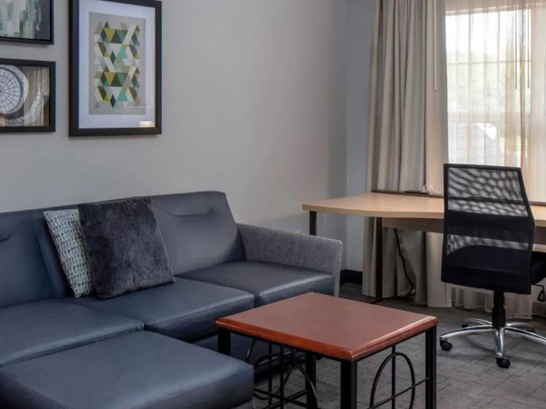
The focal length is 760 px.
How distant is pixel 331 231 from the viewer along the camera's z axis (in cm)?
557

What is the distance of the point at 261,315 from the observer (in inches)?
112

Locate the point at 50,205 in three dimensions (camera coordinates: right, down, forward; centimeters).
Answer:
(-111, 1, 372)

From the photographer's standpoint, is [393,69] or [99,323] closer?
[99,323]

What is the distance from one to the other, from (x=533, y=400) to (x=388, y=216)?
4.38 feet

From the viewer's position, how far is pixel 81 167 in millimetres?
3852

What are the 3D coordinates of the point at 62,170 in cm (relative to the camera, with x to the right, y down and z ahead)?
(-106, -17, 376)

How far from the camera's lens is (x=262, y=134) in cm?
494

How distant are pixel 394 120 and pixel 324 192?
72 centimetres

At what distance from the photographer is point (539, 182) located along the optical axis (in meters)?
4.73

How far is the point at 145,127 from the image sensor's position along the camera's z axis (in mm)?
4143

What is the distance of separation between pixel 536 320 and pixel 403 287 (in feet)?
2.95

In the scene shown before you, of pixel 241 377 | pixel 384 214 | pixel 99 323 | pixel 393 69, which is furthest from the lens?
pixel 393 69

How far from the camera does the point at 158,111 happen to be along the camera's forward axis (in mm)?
4213

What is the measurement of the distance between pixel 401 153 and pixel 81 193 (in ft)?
7.64

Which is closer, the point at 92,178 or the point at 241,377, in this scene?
the point at 241,377

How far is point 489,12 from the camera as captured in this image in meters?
4.87

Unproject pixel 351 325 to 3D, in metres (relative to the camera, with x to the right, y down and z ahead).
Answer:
(0.28, 0.43, 2.69)

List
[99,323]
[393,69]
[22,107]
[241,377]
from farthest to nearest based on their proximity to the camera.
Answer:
1. [393,69]
2. [22,107]
3. [99,323]
4. [241,377]

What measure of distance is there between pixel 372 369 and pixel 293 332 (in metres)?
1.38

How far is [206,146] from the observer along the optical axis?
456 cm

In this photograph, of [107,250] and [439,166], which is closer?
[107,250]

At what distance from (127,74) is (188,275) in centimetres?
113
